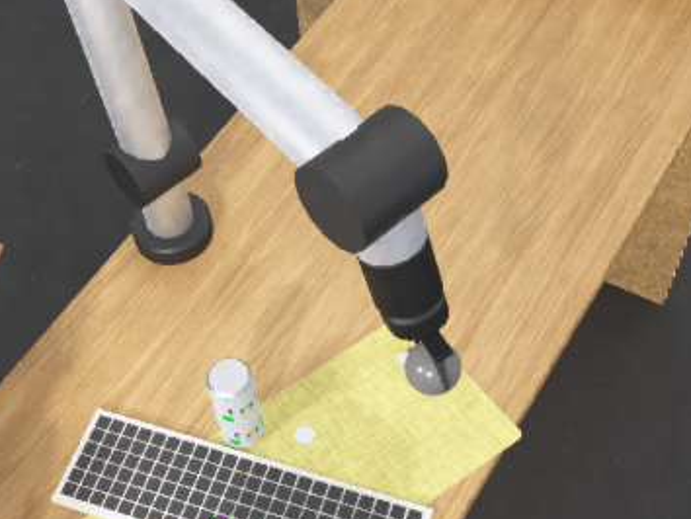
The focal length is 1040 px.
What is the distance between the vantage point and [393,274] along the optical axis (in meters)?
0.899

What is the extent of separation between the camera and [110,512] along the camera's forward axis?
1.196m

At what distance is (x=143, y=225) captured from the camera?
1.426m

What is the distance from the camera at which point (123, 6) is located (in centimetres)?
114.7

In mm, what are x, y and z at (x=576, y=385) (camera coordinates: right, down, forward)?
(499, 274, 2288)

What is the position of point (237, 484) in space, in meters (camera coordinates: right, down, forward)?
(-0.127, 0.265, 1.208)

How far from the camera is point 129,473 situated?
1222mm

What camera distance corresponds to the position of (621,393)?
2.273 m

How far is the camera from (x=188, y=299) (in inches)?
54.78

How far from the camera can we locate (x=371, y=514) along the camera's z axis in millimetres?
1184

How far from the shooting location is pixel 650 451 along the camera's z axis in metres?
2.188
